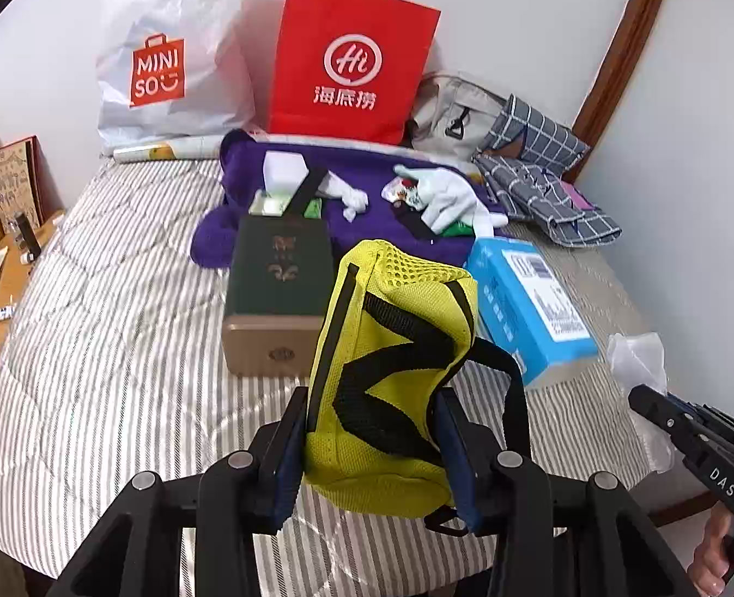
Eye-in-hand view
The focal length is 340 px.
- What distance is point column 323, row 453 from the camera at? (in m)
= 0.090
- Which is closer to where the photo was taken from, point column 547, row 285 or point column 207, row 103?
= point column 547, row 285
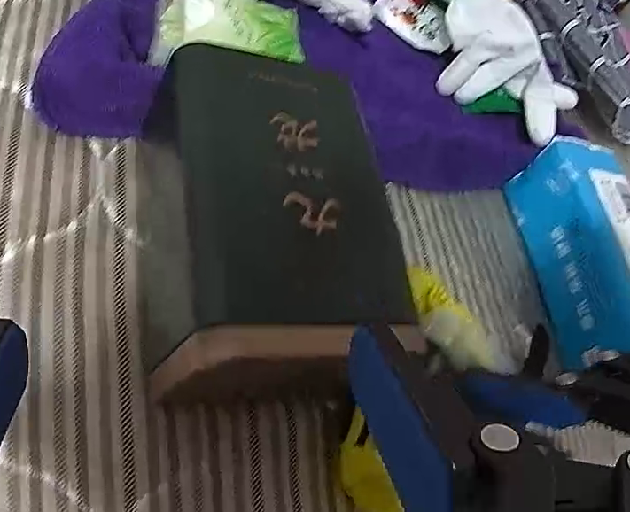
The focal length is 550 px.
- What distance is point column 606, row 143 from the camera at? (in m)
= 0.507
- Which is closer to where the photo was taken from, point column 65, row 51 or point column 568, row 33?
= point column 65, row 51
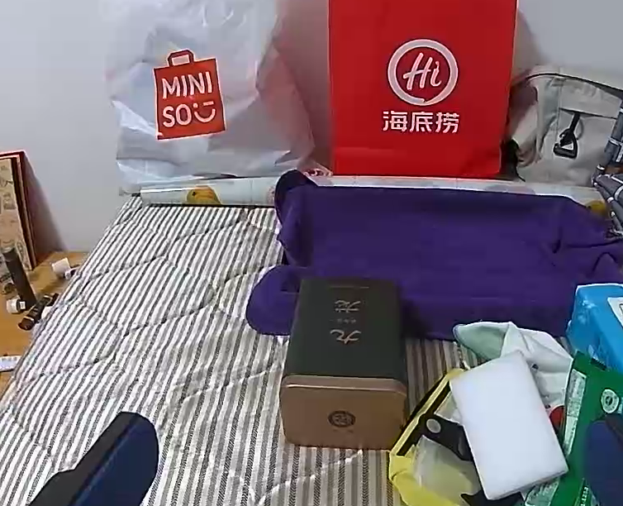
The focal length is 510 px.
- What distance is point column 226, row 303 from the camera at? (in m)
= 0.479
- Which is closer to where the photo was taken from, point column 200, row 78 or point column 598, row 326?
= point column 598, row 326
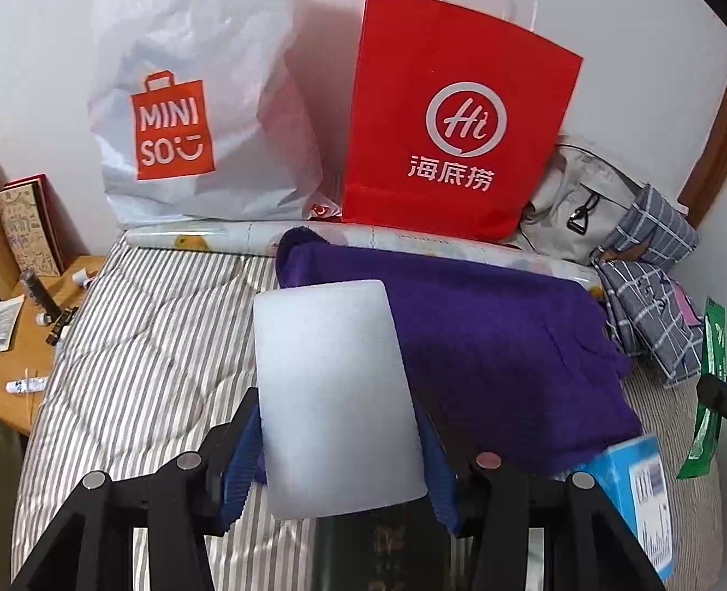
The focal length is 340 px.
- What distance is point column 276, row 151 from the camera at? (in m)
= 0.282
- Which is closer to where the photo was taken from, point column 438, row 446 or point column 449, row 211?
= point column 438, row 446
